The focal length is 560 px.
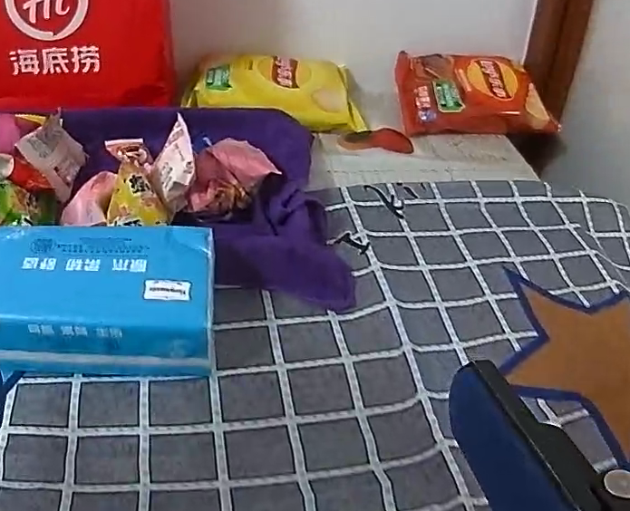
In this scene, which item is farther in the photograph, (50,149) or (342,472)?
(50,149)

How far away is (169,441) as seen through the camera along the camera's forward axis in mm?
300

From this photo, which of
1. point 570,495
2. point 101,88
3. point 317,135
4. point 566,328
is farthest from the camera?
point 317,135

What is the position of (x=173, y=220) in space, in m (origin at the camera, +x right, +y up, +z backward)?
(-0.112, 0.027, -0.436)

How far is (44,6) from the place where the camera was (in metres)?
0.437

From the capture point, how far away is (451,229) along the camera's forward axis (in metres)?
0.468

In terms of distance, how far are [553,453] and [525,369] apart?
29.9cm

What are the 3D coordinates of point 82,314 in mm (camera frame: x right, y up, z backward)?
(-127, -35, -291)

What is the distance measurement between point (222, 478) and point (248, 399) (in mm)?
56

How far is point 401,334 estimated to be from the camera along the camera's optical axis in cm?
37.4

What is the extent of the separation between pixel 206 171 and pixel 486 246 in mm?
237

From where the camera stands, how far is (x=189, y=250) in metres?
0.337

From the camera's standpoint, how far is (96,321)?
11.46 inches

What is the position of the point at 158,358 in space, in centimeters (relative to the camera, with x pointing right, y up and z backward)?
(-9.0, -6.1, -31.5)

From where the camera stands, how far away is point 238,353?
13.88 inches

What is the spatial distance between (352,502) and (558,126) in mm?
522

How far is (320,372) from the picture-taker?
1.139 ft

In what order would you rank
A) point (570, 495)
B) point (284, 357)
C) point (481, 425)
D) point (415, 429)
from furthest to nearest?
point (284, 357), point (415, 429), point (481, 425), point (570, 495)

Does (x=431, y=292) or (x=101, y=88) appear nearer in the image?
(x=431, y=292)

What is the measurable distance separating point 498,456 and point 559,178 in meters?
0.689

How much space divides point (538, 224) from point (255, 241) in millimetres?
274

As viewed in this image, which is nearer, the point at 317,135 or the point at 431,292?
the point at 431,292

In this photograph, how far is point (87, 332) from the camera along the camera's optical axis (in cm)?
29.3
